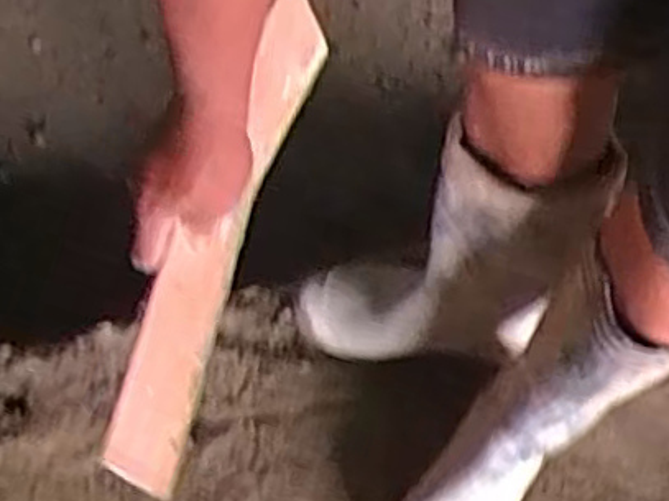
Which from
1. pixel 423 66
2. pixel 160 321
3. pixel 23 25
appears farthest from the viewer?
pixel 423 66

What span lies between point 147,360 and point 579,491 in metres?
0.523

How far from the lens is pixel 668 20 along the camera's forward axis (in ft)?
1.890

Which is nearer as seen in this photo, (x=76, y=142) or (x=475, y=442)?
(x=475, y=442)

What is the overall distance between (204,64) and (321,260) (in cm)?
69.1

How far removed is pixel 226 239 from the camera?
30.44 inches

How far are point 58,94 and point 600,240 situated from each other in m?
0.793

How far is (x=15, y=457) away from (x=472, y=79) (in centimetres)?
56.4

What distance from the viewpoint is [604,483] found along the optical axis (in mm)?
998

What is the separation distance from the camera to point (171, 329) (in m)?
0.690

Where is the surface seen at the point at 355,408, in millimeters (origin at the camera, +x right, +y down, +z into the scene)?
(22, 166, 1034)

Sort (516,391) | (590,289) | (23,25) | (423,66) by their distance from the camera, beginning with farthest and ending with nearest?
(423,66) → (23,25) → (516,391) → (590,289)

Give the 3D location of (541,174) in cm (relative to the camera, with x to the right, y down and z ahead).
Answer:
(16.6, -6.1, 79.9)

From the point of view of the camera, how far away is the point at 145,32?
1.383 metres

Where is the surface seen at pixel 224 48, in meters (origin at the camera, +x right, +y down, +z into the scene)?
(-0.065, -0.120, 0.593)

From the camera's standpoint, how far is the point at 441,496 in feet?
2.896

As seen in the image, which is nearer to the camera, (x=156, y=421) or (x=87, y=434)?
(x=156, y=421)

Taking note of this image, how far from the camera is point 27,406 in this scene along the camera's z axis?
3.248 ft

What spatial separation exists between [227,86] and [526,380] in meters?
0.371

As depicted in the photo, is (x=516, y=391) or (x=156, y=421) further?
(x=516, y=391)

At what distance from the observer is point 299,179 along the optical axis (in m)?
1.270

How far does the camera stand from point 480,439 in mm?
898

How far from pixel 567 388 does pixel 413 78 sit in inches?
29.33
